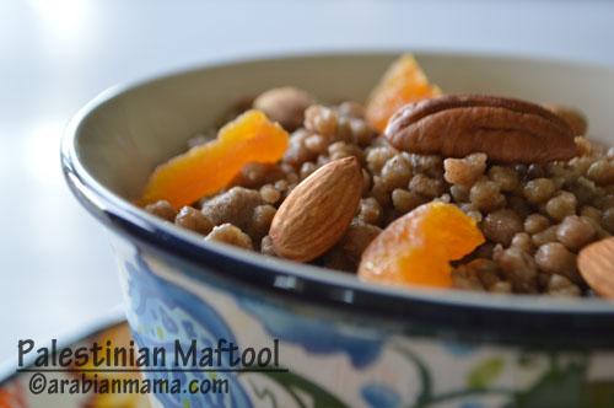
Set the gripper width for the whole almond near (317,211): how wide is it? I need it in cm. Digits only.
1.1

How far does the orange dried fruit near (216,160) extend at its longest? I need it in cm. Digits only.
3.2

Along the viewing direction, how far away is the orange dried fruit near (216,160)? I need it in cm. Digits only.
21.3

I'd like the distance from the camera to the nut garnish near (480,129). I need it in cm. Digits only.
19.6

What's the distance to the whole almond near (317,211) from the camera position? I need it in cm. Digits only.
18.4

